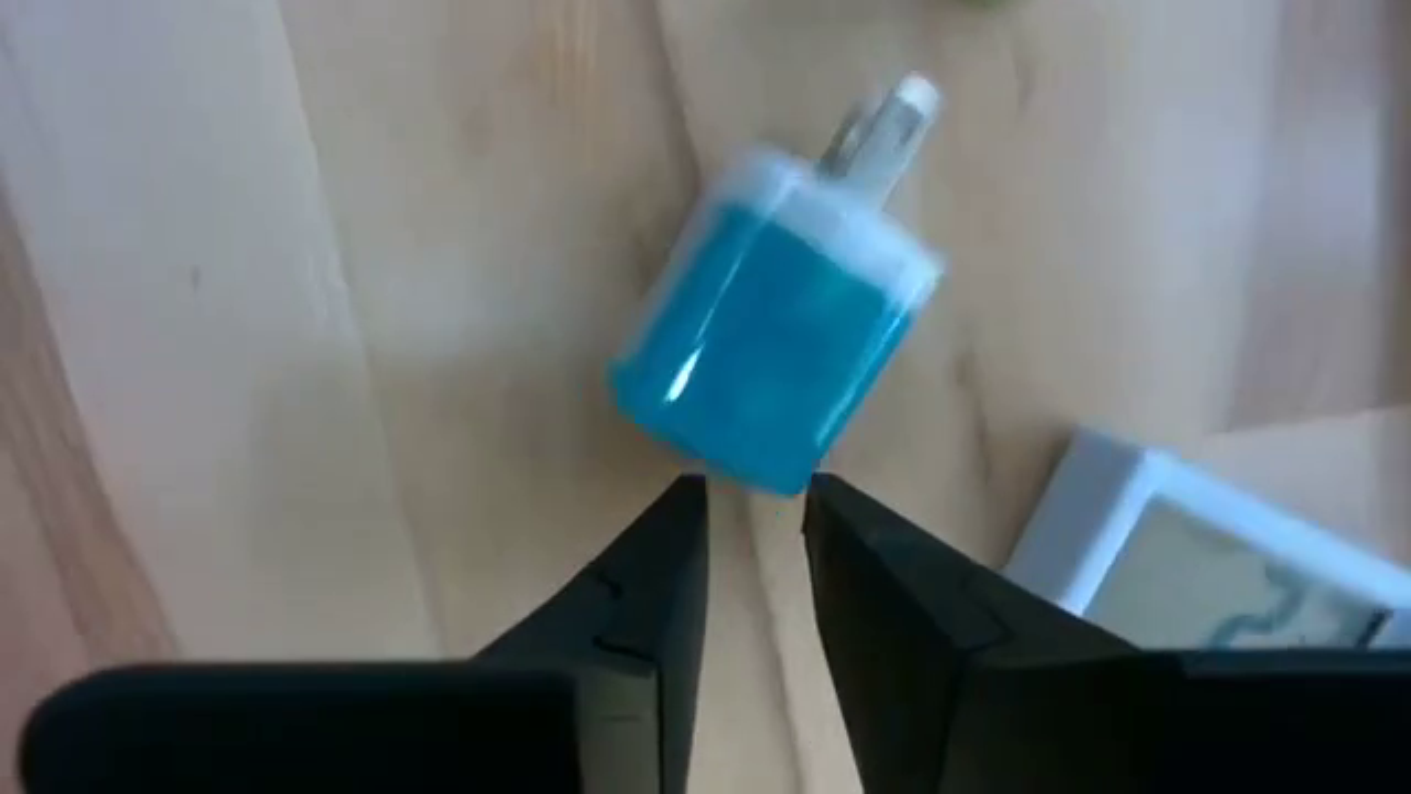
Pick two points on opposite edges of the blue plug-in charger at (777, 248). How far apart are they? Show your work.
Real size ≈ 3.0 cm
Edge pixels: (701, 200), (905, 331)
Size in the image = √((905 - 701)² + (331 - 200)²) = 242 px
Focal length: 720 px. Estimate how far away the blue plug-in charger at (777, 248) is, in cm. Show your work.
Distance from the camera = focal length · real size / size in the image = 720 · 3.0 / 242 = 8.9 cm
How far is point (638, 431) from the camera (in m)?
0.117
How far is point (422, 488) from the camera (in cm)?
11.7
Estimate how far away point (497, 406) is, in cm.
11.5
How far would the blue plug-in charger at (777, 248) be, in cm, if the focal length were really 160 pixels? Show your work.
Distance from the camera = focal length · real size / size in the image = 160 · 3.0 / 242 = 2.0 cm
